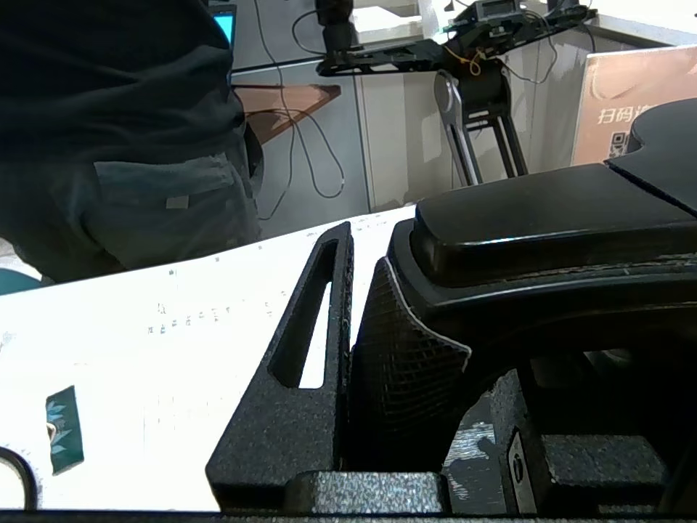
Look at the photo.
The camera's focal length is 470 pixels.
The real-world distance between point x=32, y=365 and point x=397, y=178 is approximately 58.8 inches.
Of point x=397, y=178 and point x=51, y=358, the one nearer the lens is point x=51, y=358.
The distance between the lens and point x=215, y=139 is 22.5 inches.
The distance from the camera to point x=215, y=369 is 13.8 inches.
Point x=215, y=139 lies at a distance from point x=215, y=369 of about 12.7 inches.
